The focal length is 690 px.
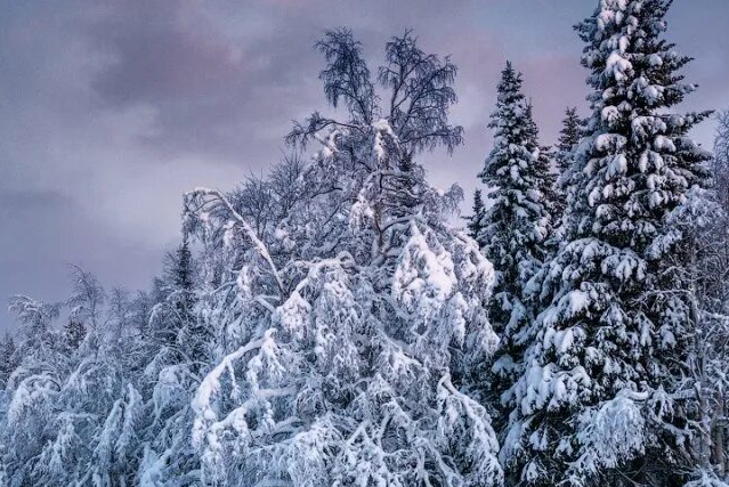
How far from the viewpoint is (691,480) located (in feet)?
42.7

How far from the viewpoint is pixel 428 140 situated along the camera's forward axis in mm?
16722

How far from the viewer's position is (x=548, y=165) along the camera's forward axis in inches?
781

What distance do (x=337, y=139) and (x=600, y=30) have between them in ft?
21.4

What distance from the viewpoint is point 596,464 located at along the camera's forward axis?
13.2 meters

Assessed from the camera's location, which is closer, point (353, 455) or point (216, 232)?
point (353, 455)

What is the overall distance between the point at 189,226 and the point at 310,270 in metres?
3.24

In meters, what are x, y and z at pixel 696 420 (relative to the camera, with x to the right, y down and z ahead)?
(6.90, 3.67, 13.66)

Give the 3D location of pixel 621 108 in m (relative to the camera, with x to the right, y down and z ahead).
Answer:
(5.64, -2.94, 14.97)

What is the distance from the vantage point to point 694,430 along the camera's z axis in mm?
13672

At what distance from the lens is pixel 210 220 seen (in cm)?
1620

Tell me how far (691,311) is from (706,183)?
2854mm

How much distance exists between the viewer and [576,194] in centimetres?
1541

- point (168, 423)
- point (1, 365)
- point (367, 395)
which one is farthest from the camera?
point (1, 365)

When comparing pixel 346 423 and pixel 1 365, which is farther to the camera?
pixel 1 365

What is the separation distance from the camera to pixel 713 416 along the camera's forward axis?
13.3m

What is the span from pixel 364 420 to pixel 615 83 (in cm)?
933

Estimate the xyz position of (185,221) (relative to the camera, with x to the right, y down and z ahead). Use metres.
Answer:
(-4.09, -0.47, 16.15)

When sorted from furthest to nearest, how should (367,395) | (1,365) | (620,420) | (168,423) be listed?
1. (1,365)
2. (168,423)
3. (367,395)
4. (620,420)

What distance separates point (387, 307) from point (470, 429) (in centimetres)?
342

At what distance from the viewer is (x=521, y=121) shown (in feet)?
58.1

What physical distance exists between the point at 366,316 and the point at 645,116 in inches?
291
